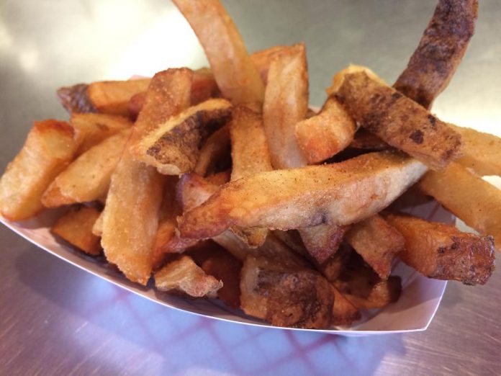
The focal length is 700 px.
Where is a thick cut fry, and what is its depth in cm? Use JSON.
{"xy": [305, 195], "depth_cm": 20.1}
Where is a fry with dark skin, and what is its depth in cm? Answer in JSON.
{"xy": [445, 251], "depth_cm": 21.5}
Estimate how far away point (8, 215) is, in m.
0.25
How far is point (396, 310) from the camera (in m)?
0.25
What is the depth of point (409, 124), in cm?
21.5
